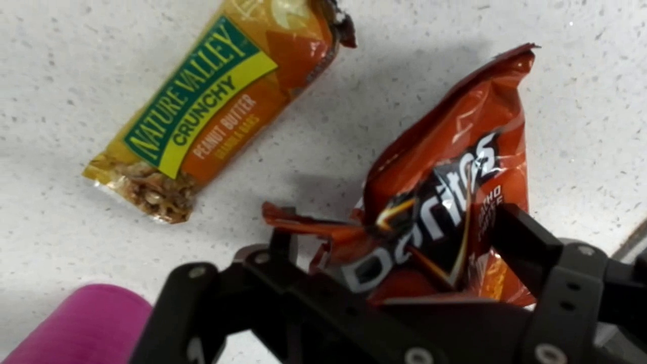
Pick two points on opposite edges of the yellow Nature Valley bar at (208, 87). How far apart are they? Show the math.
Physical span ≈ 3.7 cm
Opposite edges: (182, 62), (256, 133)
Apparent span = √((256 - 182)² + (133 - 62)²) = 103 px
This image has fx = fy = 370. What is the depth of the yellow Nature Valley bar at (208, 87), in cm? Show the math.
Distance = focal length × physical span / apparent span = 370 × 3.7 / 103 = 13.3 cm
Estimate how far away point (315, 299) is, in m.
0.090
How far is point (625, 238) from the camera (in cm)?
19.3
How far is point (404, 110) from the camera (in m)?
0.165
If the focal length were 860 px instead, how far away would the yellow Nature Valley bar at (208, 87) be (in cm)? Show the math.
Distance = focal length × physical span / apparent span = 860 × 3.7 / 103 = 30.9 cm
